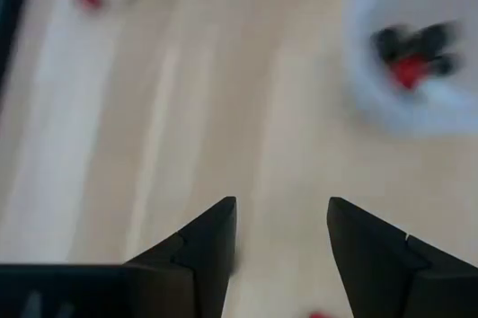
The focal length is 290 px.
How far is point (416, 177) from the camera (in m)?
0.198
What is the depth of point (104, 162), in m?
0.229
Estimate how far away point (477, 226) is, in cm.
18.8
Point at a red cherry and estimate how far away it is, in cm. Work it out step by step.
Position in the image: (410, 67)
Opposite edges: (400, 59), (420, 79)
Size in the image = √((420 − 400)² + (79 − 59)²) = 28 px
True size ≈ 1.9 cm
Depth = focal length × true size / size in the image = 290 × 1.9 / 28 = 19.7 cm
